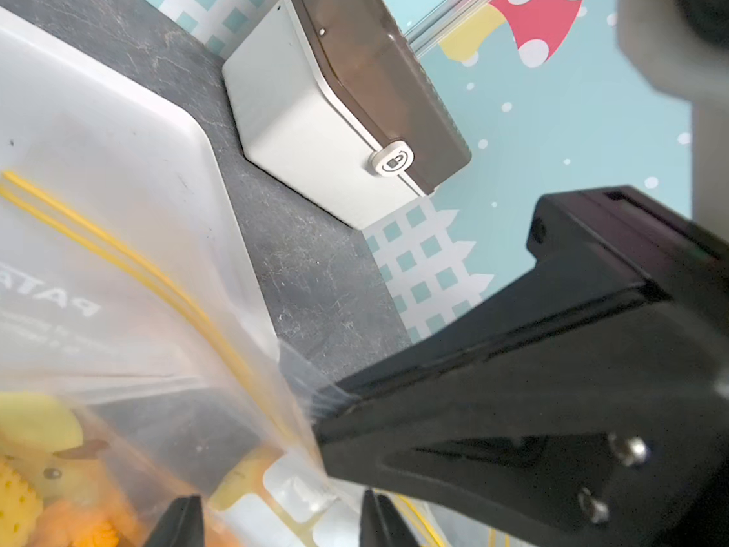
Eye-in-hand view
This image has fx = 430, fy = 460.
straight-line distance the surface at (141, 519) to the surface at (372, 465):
9.8 cm
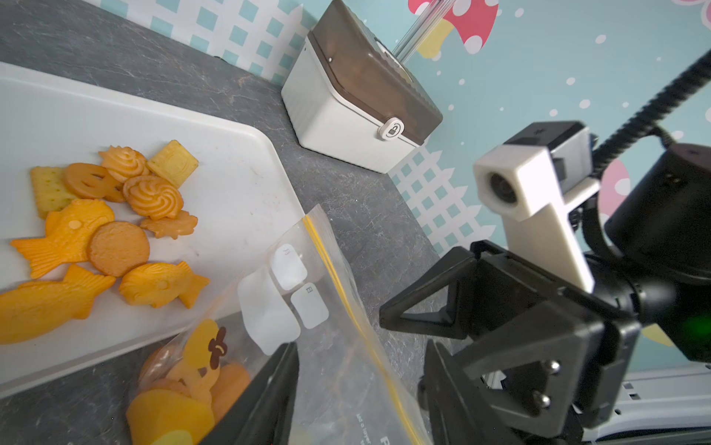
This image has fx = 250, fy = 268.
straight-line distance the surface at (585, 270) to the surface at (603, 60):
63.2 cm
